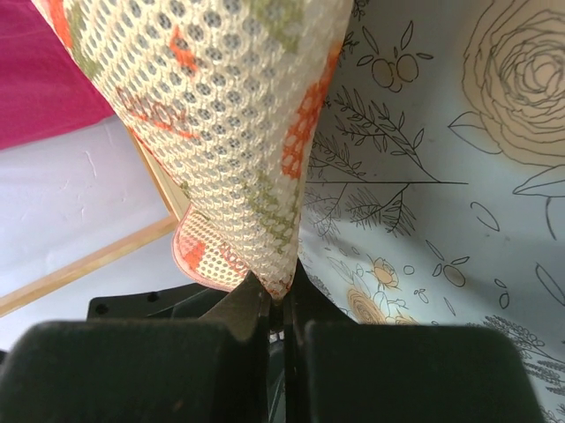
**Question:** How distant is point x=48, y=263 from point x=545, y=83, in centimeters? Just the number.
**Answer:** 85.2

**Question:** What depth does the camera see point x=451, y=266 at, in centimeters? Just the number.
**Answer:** 12.6

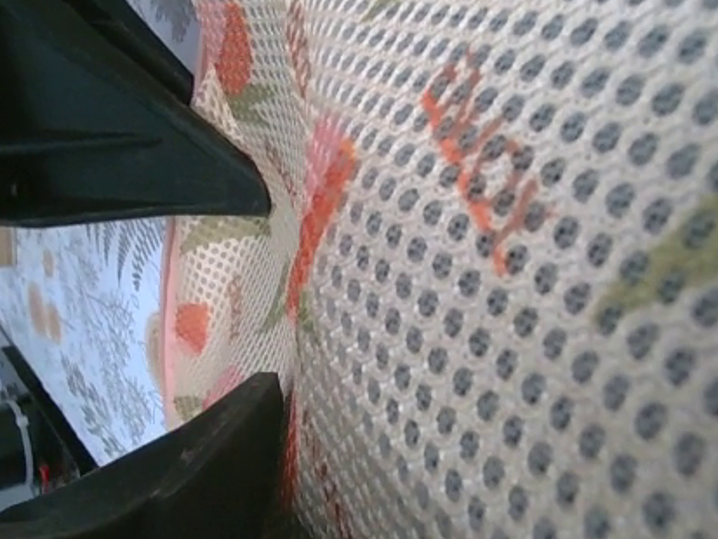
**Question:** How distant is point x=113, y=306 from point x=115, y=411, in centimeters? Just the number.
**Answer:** 6.1

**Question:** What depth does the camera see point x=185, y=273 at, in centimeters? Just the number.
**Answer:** 21.8

